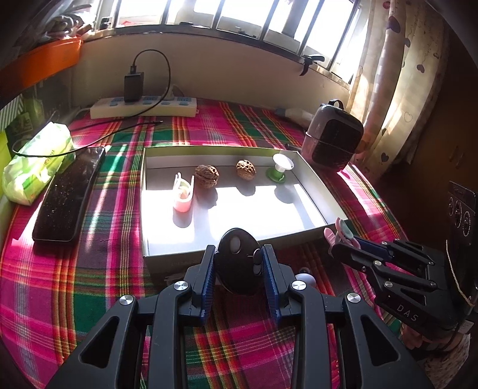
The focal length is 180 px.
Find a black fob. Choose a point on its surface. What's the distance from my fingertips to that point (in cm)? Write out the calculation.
Where the fingertips would meet: pixel (238, 251), depth: about 13.1 cm
Black fob: pixel (237, 263), depth: about 10.4 cm
Forward = object depth - fingertip depth = 10.4 - 13.1 = -2.7 cm
Right of the fingertips: about -0.1 cm
Down from the fingertips: about 0.1 cm
Total distance = sqrt(forward^2 + right^2 + down^2) = sqrt((-2.7)^2 + (-0.1)^2 + 0.1^2) = 2.7 cm
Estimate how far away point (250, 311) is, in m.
0.146
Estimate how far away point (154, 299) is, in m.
0.069
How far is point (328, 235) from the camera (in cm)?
16.7
